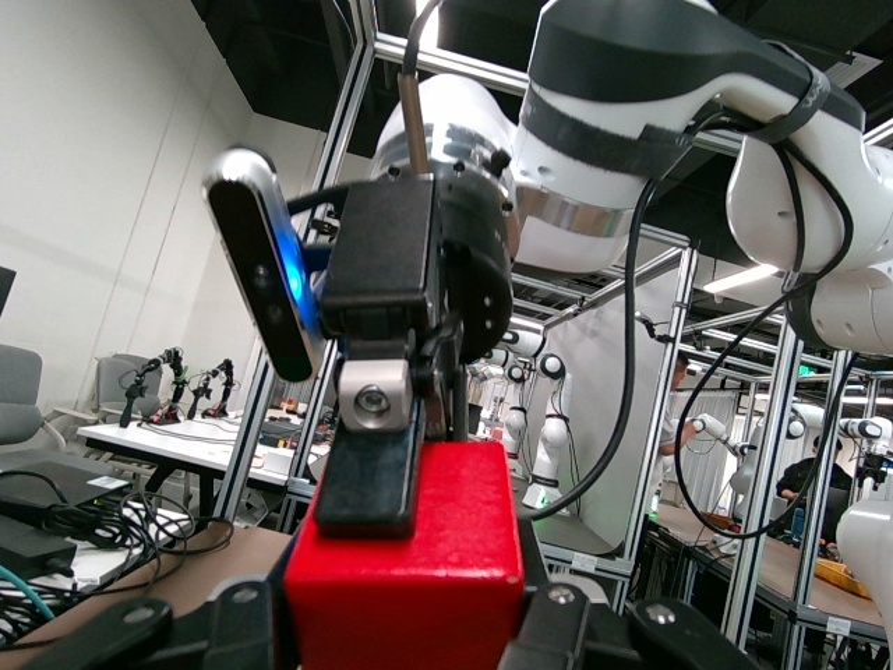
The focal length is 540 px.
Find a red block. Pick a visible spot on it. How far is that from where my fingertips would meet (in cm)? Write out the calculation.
Where the fingertips would meet: at (417, 545), depth ≈ 16.4 cm
Red block: at (429, 600), depth ≈ 10.9 cm
Ahead = object depth - fingertip depth = 10.9 - 16.4 = -5.5 cm
Right of the fingertips ≈ 0.6 cm
Down from the fingertips ≈ -1.0 cm
Total distance = sqrt(ahead^2 + right^2 + down^2) = sqrt((-5.5)^2 + 0.6^2 + (-1.0)^2) = 5.6 cm
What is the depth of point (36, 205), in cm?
286.1
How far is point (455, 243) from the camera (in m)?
0.216
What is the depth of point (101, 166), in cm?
324.8
